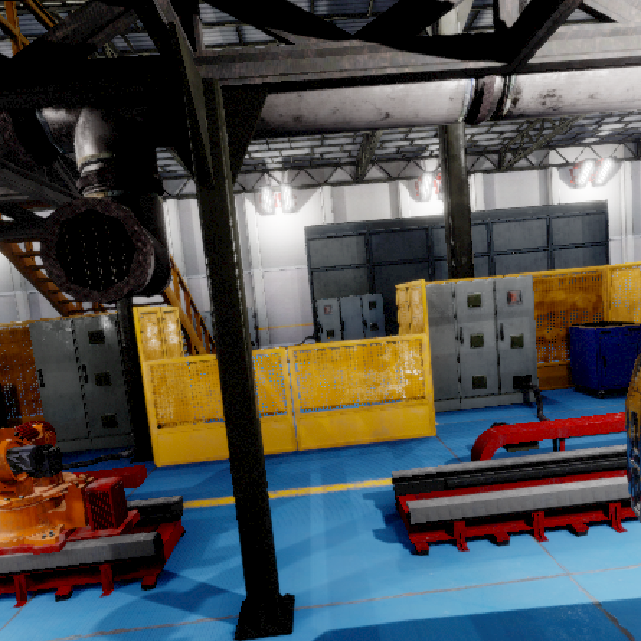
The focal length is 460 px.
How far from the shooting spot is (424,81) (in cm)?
305

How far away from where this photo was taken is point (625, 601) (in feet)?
8.98

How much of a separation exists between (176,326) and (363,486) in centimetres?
477

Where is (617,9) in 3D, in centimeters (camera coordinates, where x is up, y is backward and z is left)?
(193, -295, -186)

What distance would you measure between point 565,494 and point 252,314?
21.3 metres

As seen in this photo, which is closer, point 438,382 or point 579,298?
point 438,382

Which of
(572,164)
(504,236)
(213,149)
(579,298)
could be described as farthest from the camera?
(572,164)

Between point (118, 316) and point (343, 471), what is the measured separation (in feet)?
12.8

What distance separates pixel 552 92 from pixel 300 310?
71.2 ft

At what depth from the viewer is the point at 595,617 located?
8.64ft

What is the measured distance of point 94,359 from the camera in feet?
25.1

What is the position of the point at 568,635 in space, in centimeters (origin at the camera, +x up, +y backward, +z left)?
(-184, -251, -145)

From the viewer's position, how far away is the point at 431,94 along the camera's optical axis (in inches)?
122

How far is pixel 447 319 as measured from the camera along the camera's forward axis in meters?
7.75

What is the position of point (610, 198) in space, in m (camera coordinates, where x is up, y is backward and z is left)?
(6.53, -24.81, -15.66)

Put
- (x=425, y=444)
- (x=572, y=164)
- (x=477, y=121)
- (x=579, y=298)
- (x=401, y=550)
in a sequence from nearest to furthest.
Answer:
1. (x=477, y=121)
2. (x=401, y=550)
3. (x=425, y=444)
4. (x=579, y=298)
5. (x=572, y=164)

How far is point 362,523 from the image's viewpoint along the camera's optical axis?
4.14m

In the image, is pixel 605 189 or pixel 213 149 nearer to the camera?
pixel 213 149

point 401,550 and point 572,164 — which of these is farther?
point 572,164

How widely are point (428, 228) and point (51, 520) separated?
529 inches

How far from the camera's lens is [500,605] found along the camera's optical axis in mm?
2832

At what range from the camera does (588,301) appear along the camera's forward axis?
8.57 m

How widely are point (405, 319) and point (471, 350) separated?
4.10 ft
